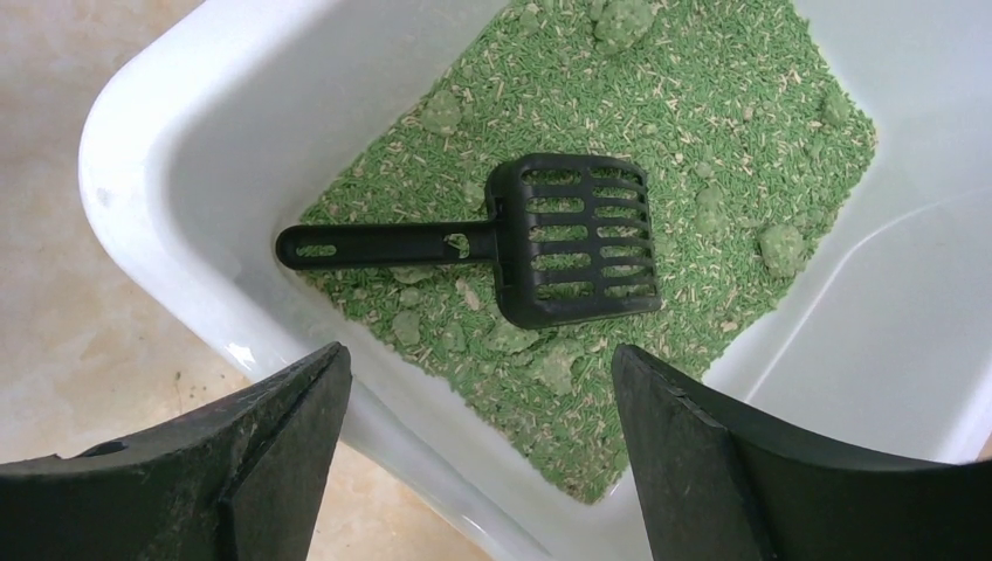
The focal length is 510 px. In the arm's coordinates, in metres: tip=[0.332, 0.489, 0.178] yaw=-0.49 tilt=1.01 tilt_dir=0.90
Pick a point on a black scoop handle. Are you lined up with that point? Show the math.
Black scoop handle: pixel (315, 248)
Spot straight below the gripper: (417, 348)
Error right in the image: about -0.056 m
Error up in the image: about 0.050 m
Image right, in the arm's axes = (cos(yaw), sin(yaw)) = (cos(-0.49), sin(-0.49)) = (0.882, -0.471)
Image up, in the arm's axes = (-sin(yaw), cos(yaw)) = (0.471, 0.882)
Move = error right * image right + error up * image up = -0.056 * (0.882, -0.471) + 0.050 * (0.471, 0.882) = (-0.026, 0.070) m
Target = tip + move = (0.332, 0.489) + (-0.026, 0.070) = (0.306, 0.559) m
Length of the move = sqrt((-0.026)^2 + 0.070^2) = 0.075 m
Lined up (within 0.02 m)? 0.075 >= 0.02, so no
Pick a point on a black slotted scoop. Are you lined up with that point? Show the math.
Black slotted scoop: pixel (563, 239)
Spot straight below the gripper: (417, 348)
Error right in the image: about 0.075 m
Error up in the image: about 0.061 m
Image right, in the arm's axes = (cos(yaw), sin(yaw)) = (cos(-0.49), sin(-0.49)) = (0.882, -0.471)
Image up, in the arm's axes = (-sin(yaw), cos(yaw)) = (0.471, 0.882)
Move = error right * image right + error up * image up = 0.075 * (0.882, -0.471) + 0.061 * (0.471, 0.882) = (0.095, 0.018) m
Target = tip + move = (0.332, 0.489) + (0.095, 0.018) = (0.427, 0.507) m
Length of the move = sqrt(0.095^2 + 0.018^2) = 0.097 m
Lined up (within 0.02 m)? 0.097 >= 0.02, so no
